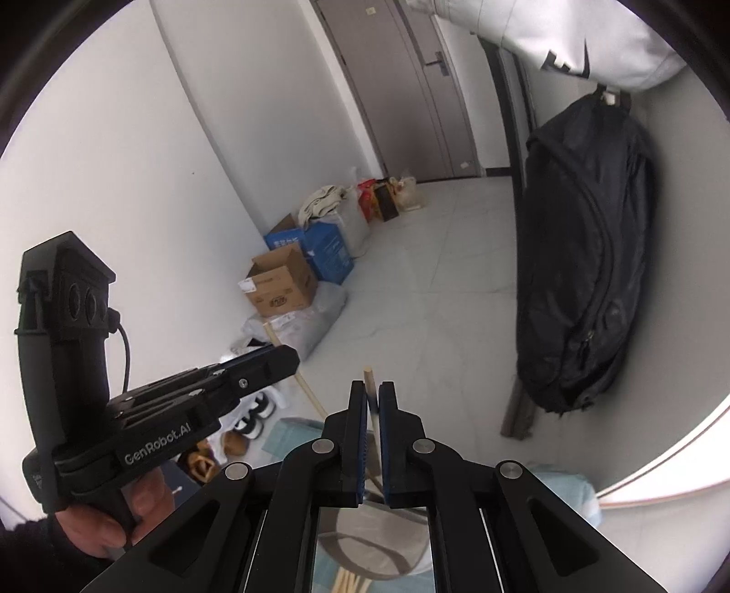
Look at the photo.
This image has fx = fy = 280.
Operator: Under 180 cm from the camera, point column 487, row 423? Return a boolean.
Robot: True
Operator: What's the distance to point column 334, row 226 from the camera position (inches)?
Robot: Roughly 53.2 in from the viewpoint.
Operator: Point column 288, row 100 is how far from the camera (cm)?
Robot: It's about 129.6 cm away.
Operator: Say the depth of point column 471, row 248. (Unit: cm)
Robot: Somewhere near 130.9 cm.
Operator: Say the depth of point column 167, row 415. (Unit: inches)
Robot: That's 3.2 in.
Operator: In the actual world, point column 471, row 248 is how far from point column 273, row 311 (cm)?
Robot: roughly 98.4 cm
